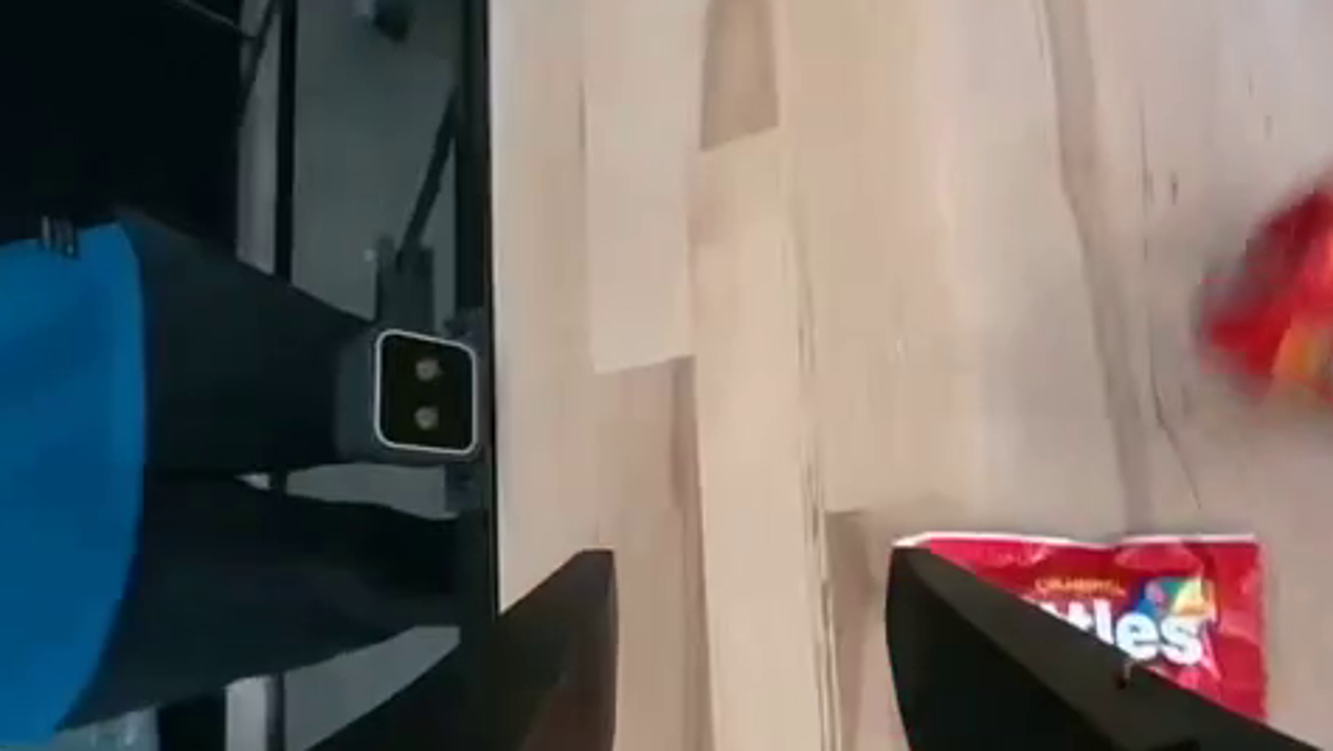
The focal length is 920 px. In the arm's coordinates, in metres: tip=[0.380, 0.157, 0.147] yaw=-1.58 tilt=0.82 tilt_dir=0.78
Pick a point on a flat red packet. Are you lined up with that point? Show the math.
Flat red packet: pixel (1145, 617)
Where the gripper would land if lowered vertically: (1083, 592)
Error right in the picture ~ 0.013 m
Error up in the picture ~ -0.006 m
Picture right, in the arm's axes = (cos(yaw), sin(yaw)) = (cos(-1.58), sin(-1.58)) = (-0.009, -1.000)
Picture up, in the arm's axes = (-sin(yaw), cos(yaw)) = (1.000, -0.009)
Move = error right * picture right + error up * picture up = 0.013 * (-0.009, -1.000) + (-0.006) * (1.000, -0.009) = (-0.006, -0.013) m
New position = tip + move = (0.380, 0.157) + (-0.006, -0.013) = (0.374, 0.144) m
Distance to move = sqrt((-0.006)**2 + (-0.013)**2) = 0.014 m
Lined up (within 0.02 m)? 0.014 < 0.02, so yes
